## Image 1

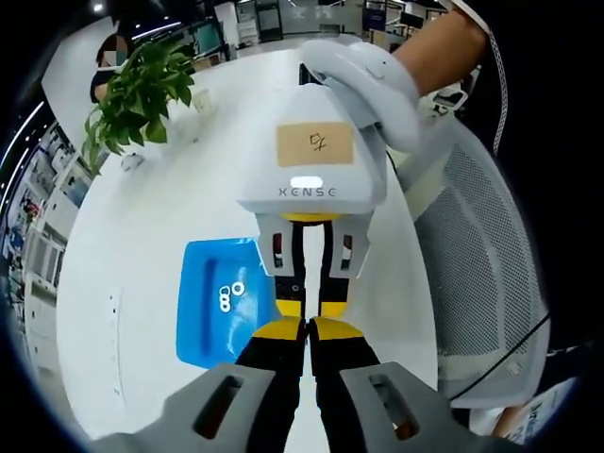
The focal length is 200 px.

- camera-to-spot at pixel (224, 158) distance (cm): 40.9
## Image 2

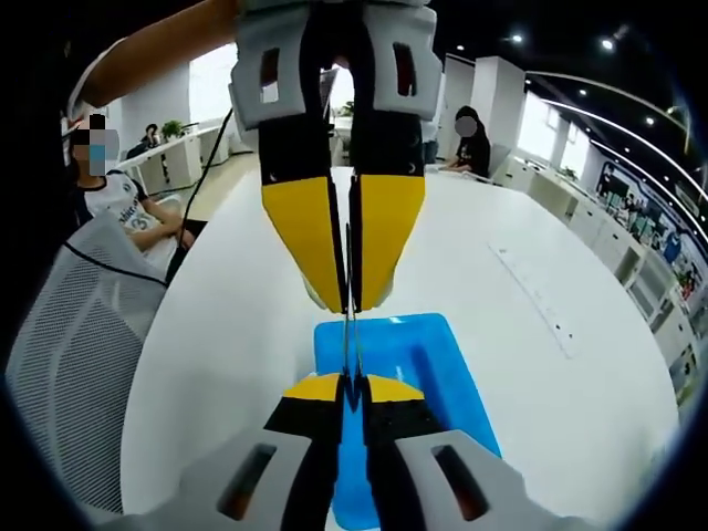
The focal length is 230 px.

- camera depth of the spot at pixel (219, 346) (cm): 21.5
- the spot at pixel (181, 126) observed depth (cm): 239.8
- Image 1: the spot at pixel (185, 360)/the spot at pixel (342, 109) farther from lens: spot at pixel (185, 360)
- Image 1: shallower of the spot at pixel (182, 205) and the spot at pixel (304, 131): spot at pixel (304, 131)
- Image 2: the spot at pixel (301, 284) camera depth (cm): 30.1
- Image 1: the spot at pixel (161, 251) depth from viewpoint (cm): 30.5
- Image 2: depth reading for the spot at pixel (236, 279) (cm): 29.6
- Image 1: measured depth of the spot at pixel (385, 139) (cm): 7.4
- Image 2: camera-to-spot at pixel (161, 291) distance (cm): 25.5
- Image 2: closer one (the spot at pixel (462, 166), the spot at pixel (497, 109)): spot at pixel (462, 166)
